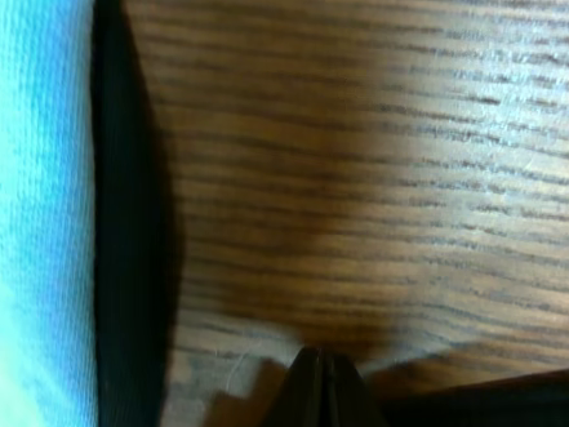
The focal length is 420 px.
Q: What's nearer the camera in this picture, the surface at (x=538, y=97) or the surface at (x=231, y=308)?
A: The surface at (x=538, y=97).
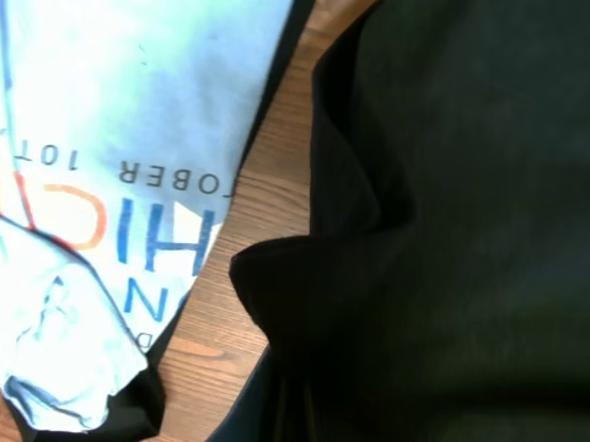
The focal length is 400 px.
Q: What's nearer the camera in this picture, the surface at (x=562, y=124) or the surface at (x=30, y=411)?
A: The surface at (x=562, y=124).
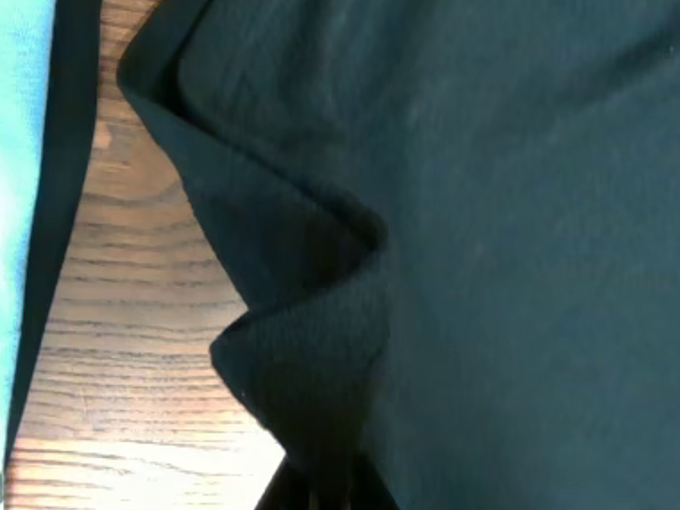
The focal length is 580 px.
Q: What's nearer the camera in this picture, the surface at (x=645, y=281) or the surface at (x=308, y=285)?
A: The surface at (x=308, y=285).
